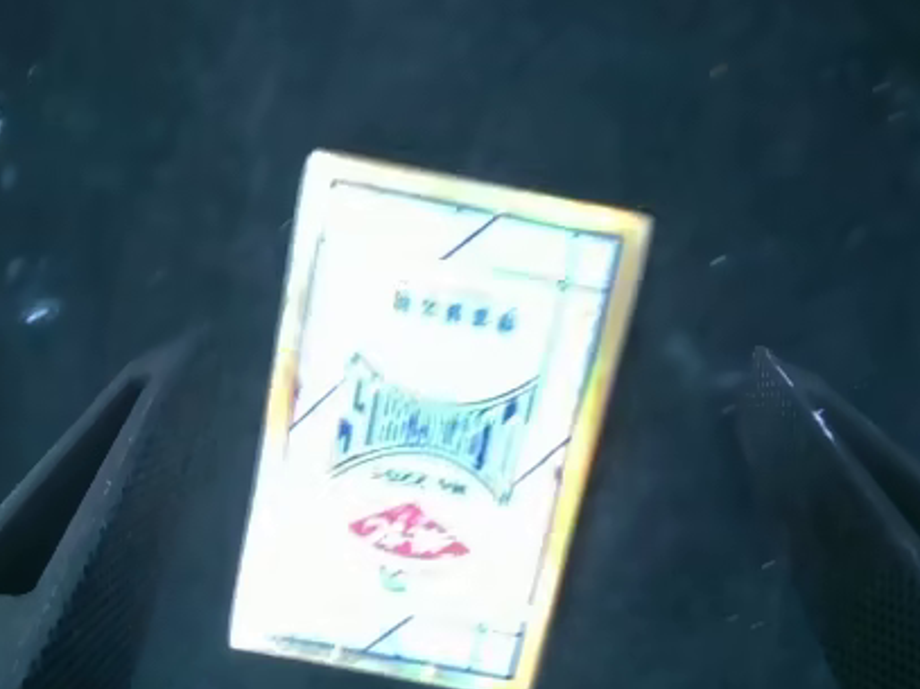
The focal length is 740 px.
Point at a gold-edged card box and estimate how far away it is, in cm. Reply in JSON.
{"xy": [444, 477], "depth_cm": 13.3}
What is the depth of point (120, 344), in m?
0.147
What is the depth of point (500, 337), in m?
0.128
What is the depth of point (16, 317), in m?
0.147
